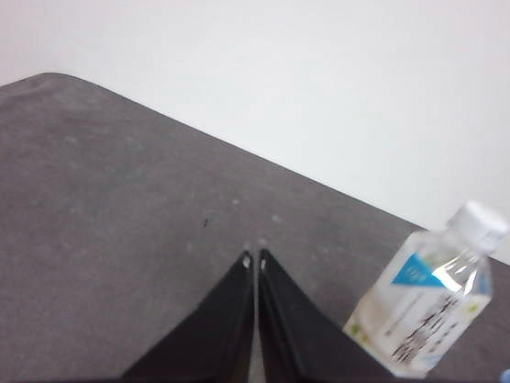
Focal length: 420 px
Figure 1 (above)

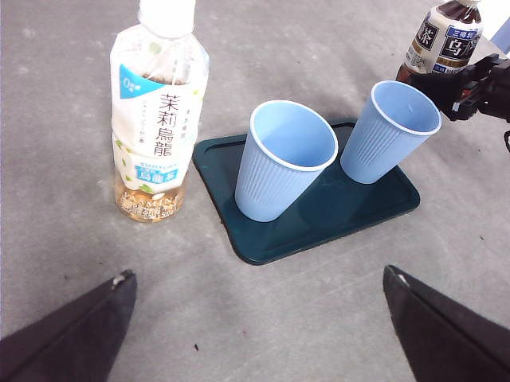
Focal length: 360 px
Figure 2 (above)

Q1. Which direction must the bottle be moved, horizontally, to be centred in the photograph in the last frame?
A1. right

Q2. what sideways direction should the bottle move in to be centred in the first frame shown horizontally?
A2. left

